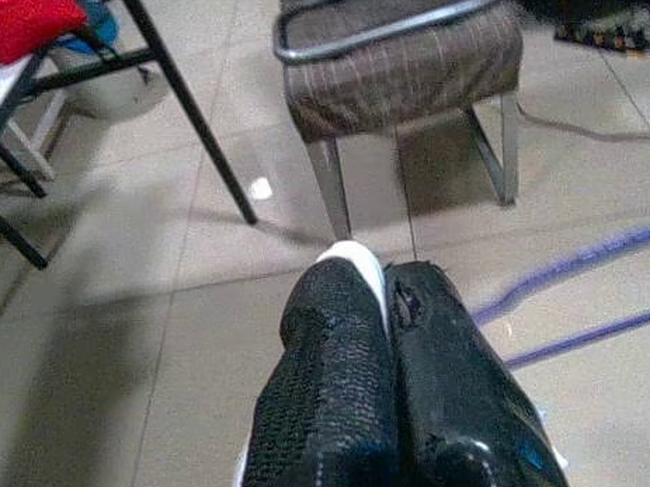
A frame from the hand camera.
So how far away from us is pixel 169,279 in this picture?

About 1.237m.

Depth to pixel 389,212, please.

About 1.224m.

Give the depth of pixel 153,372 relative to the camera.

About 1.094m.

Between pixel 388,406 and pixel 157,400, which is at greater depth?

Pixel 157,400.

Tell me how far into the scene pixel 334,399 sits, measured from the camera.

About 0.060m.

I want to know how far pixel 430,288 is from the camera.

About 0.079m.

